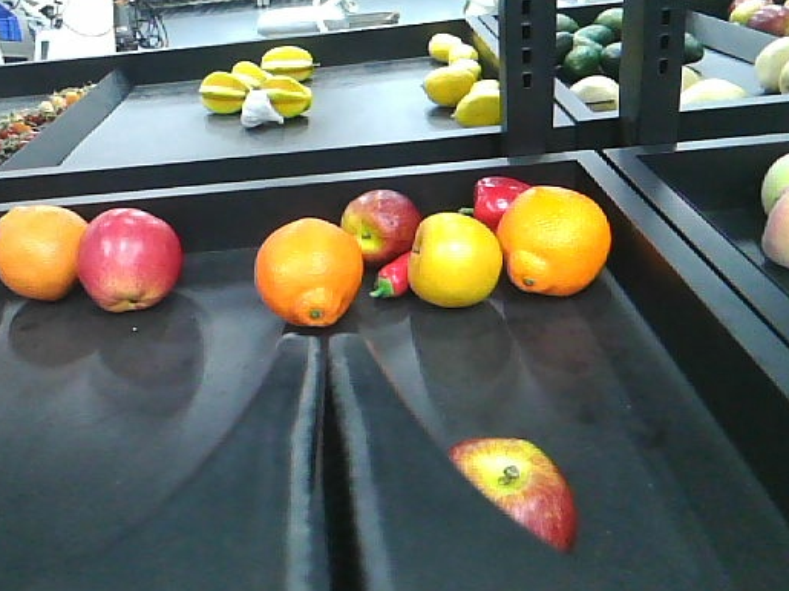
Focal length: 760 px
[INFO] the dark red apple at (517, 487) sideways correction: right: 90 mm
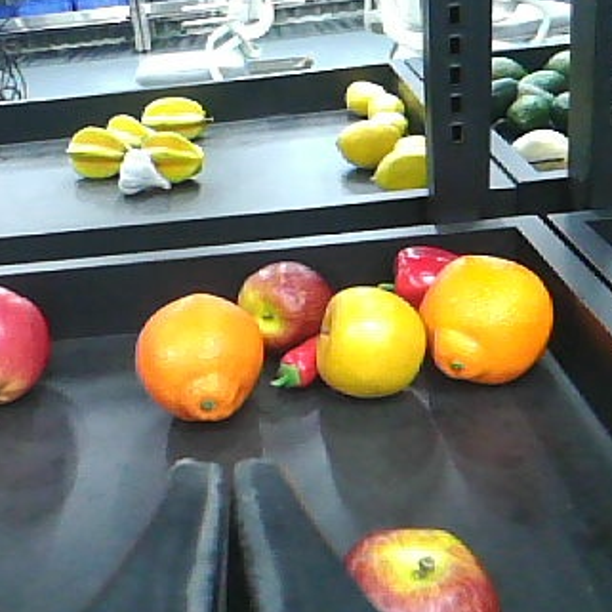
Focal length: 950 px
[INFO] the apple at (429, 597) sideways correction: right: 83 mm
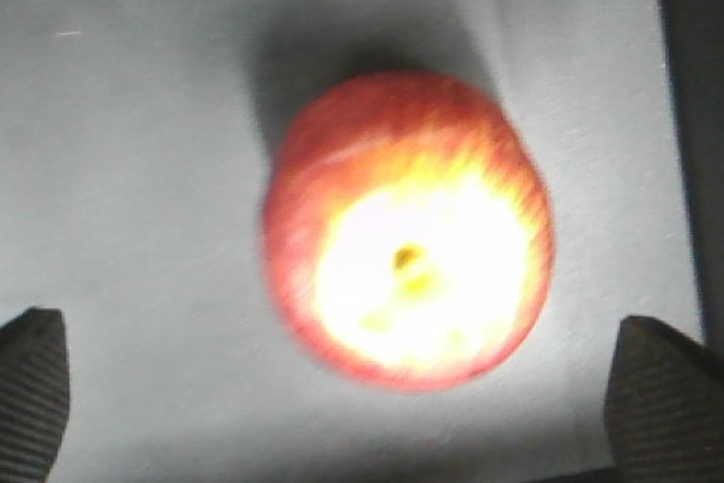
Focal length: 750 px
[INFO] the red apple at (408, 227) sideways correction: right: 12 mm
